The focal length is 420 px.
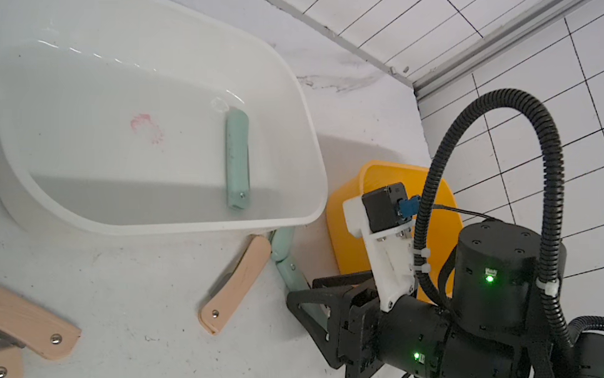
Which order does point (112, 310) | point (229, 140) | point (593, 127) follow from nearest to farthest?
point (112, 310), point (229, 140), point (593, 127)

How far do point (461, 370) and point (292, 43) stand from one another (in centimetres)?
42.0

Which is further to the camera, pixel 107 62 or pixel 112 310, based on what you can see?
pixel 107 62

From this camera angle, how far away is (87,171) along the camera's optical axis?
0.310 metres

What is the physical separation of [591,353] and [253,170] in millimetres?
308

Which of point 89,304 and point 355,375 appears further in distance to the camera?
point 355,375

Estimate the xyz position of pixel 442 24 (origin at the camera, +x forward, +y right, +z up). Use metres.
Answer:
(0.726, 0.239, 0.254)

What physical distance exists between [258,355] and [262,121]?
213mm

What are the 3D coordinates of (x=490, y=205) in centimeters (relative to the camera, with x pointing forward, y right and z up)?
(76.1, 35.4, -3.1)

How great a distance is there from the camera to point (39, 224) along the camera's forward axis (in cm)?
24.9

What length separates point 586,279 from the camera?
63.0 cm

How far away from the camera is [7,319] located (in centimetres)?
23.9

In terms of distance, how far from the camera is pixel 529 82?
743 mm

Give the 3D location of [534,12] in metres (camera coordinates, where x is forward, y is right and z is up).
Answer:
(0.725, 0.398, 0.277)

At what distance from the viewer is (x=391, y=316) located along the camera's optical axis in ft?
1.037

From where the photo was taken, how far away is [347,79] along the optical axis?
630 mm

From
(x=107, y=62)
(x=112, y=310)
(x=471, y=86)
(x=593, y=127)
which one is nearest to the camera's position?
(x=112, y=310)

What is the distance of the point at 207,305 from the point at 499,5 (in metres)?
0.662

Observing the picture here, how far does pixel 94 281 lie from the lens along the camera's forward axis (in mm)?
285

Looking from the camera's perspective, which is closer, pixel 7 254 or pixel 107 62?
pixel 7 254

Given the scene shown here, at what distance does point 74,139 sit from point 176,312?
133 millimetres

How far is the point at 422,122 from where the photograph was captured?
0.888 meters

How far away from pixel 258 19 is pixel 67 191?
31.1 cm
